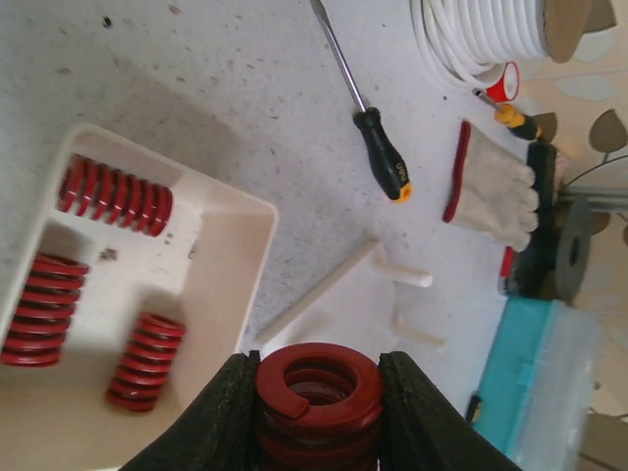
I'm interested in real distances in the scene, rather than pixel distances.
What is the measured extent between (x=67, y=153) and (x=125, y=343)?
129 millimetres

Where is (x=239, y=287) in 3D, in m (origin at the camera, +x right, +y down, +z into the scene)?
(-0.046, 0.027, 0.220)

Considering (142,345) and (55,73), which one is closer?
(55,73)

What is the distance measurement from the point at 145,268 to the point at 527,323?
24.08 inches

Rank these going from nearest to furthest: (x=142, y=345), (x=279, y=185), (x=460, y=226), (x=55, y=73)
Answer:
1. (x=55, y=73)
2. (x=142, y=345)
3. (x=279, y=185)
4. (x=460, y=226)

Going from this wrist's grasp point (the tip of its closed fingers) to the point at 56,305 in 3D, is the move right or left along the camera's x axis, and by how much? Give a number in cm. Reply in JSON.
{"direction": "left", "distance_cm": 13.0}

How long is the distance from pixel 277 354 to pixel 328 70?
291mm

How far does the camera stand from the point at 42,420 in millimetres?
192

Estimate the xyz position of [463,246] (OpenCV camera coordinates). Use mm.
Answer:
(199, 9, 530)

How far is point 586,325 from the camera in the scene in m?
0.598

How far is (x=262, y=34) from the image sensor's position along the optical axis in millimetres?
280

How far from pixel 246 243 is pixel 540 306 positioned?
584 millimetres

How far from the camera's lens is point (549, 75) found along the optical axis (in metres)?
0.587

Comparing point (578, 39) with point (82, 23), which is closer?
point (82, 23)

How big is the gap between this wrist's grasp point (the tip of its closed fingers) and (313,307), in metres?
0.234

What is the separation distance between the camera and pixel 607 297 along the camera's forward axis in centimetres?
71.3

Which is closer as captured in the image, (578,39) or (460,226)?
(578,39)

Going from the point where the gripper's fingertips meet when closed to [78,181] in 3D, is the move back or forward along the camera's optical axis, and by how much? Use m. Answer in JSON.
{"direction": "forward", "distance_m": 0.095}

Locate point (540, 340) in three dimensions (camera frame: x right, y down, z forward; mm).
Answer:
(352, 160, 607)

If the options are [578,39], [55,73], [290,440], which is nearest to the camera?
[290,440]

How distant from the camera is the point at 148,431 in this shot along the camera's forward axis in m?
0.213

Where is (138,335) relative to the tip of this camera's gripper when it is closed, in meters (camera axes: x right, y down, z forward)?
(-0.108, 0.022, 0.129)

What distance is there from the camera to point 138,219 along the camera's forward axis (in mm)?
207

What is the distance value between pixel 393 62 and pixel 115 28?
0.260 m

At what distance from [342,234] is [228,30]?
0.191 metres

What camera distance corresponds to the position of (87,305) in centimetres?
21.9

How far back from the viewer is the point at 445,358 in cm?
53.8
